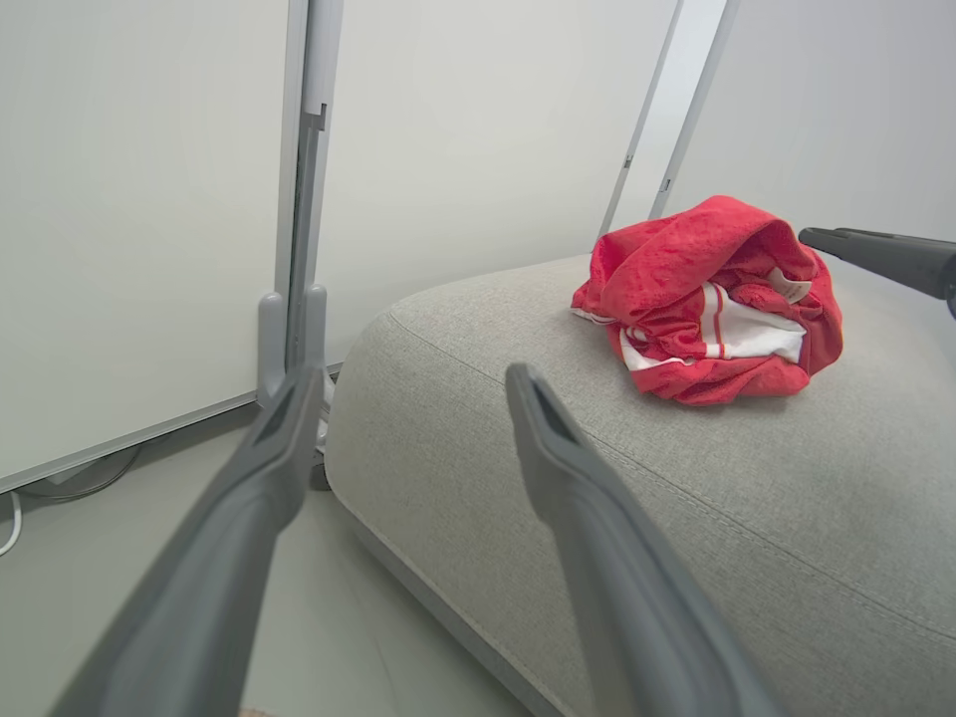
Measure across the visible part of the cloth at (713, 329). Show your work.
True size ≈ 14.0 cm
Edge pixels: (674, 215), (736, 395)
Apparent size = √((736 - 674)² + (395 - 215)²) = 190 px
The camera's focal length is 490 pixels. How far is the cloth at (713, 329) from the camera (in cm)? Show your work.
Depth = focal length · true size / apparent size = 490 · 14.0 / 190 = 36.1 cm
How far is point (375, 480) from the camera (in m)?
0.485
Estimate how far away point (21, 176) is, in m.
0.431
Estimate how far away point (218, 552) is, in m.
0.065
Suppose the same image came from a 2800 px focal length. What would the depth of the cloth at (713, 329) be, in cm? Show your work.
Depth = focal length · true size / apparent size = 2800 · 14.0 / 190 = 206.3 cm
